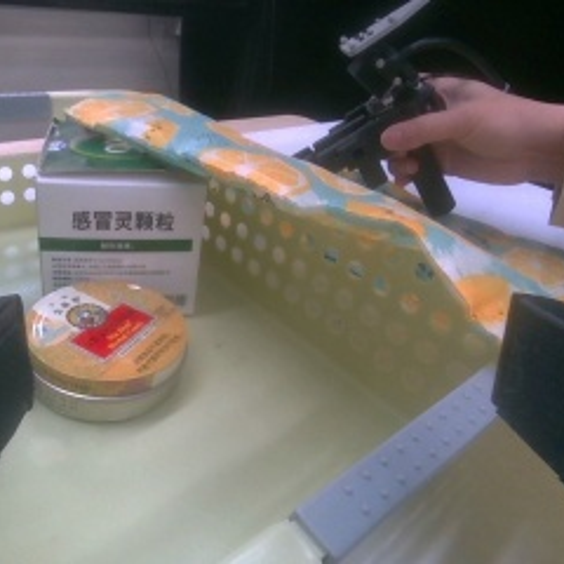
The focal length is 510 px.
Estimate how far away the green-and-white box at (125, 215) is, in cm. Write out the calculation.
Real size ≈ 7.3 cm
Endpoints: (39, 204), (199, 226)
Apparent size = √((199 - 39)² + (226 - 204)²) = 162 px
Distance = focal length · real size / apparent size = 510 · 7.3 / 162 = 23.0 cm
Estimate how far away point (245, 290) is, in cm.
29.7
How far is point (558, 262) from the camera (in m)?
0.392
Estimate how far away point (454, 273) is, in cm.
18.2
